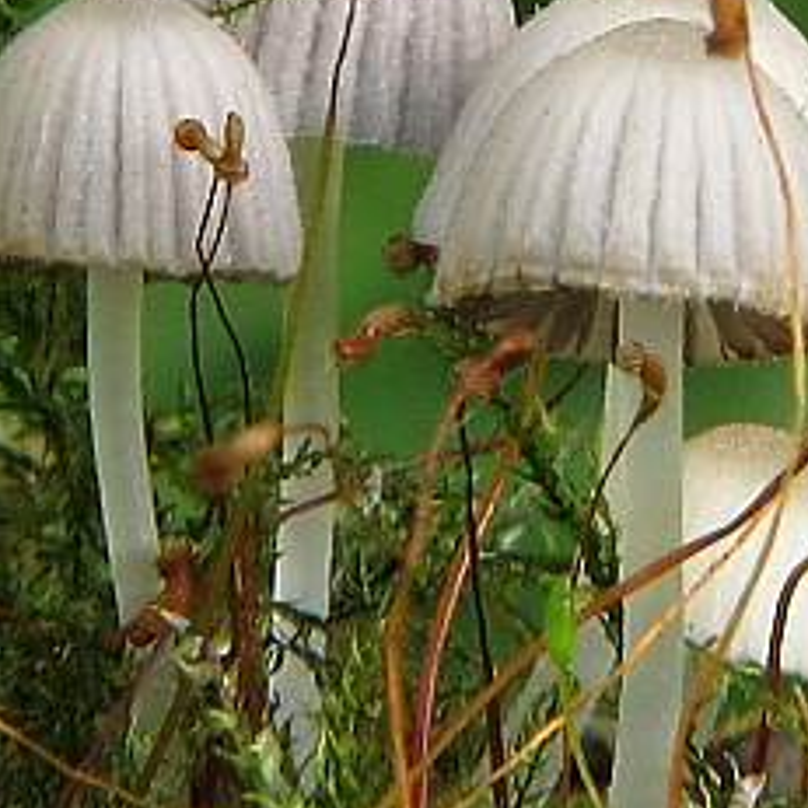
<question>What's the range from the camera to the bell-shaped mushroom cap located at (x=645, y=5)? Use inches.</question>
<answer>It's 3.9 in away.</answer>
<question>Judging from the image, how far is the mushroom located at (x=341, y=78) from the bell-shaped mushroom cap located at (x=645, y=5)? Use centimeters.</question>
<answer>1.1 cm</answer>
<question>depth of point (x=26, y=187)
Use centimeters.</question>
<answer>Point (x=26, y=187) sits about 9.8 cm away.</answer>
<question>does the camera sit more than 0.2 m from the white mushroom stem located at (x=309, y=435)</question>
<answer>No</answer>
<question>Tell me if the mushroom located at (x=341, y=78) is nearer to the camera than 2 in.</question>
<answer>No</answer>
